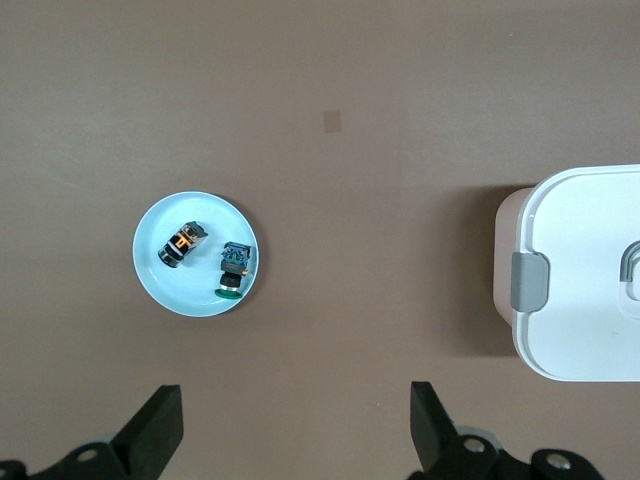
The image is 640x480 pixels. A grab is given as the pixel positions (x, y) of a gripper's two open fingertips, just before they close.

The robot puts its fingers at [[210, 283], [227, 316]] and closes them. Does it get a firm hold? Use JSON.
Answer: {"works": true}

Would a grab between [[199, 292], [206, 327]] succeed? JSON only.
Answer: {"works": true}

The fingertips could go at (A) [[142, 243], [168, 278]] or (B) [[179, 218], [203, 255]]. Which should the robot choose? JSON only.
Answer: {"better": "B", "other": "misses"}

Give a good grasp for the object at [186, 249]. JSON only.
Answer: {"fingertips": [[172, 231], [198, 256]]}

